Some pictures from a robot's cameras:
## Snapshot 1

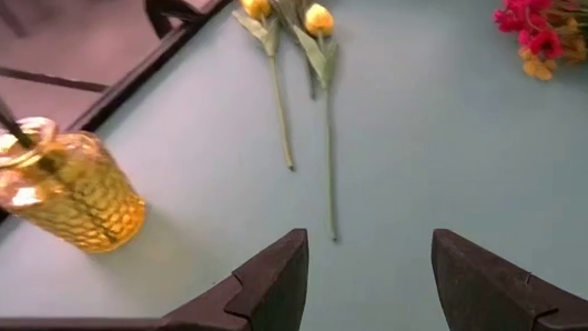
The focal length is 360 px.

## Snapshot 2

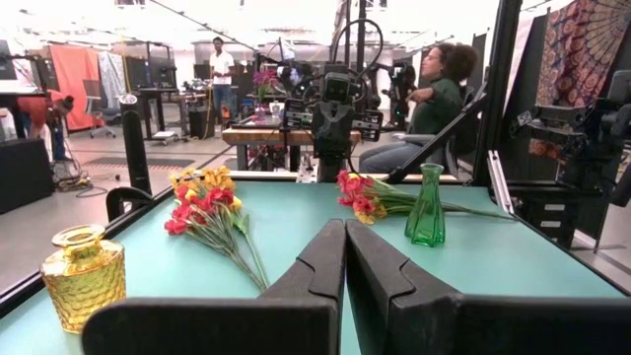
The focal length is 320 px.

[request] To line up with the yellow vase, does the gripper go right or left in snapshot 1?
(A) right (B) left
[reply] B
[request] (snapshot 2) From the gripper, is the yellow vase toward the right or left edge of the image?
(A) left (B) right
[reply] A
